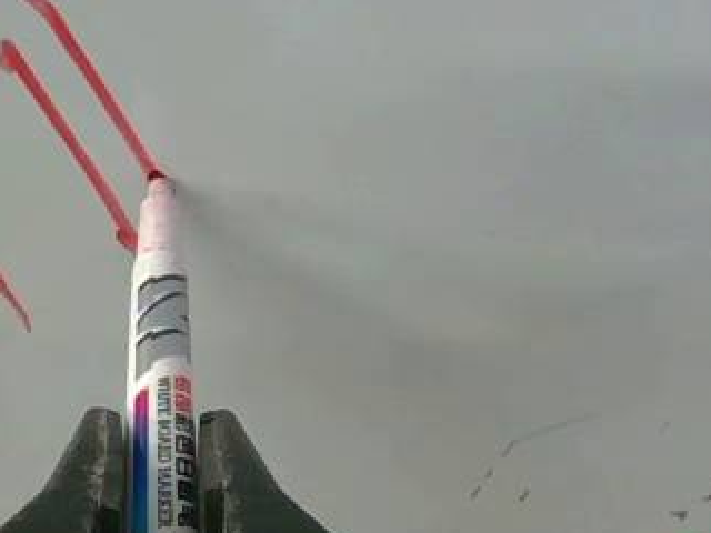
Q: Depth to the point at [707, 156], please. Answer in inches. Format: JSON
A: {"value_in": 8.2}
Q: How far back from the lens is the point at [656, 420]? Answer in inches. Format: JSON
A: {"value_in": 9.8}
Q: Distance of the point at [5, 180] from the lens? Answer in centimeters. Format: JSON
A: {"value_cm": 19.0}
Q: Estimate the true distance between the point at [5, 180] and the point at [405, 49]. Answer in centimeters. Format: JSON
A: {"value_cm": 8.3}
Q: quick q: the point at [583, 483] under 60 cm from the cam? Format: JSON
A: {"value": true}
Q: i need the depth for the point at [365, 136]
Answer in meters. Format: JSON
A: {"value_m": 0.195}
